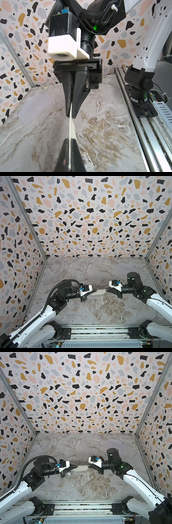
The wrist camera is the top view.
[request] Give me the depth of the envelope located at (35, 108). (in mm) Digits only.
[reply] 567
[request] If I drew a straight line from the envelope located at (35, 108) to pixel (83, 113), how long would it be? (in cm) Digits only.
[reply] 32.3
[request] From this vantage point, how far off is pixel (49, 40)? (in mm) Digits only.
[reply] 115
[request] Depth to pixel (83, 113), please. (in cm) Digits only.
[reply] 47.6
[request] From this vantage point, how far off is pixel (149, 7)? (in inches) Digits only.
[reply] 23.0
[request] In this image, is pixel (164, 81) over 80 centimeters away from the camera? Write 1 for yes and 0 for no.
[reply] 0
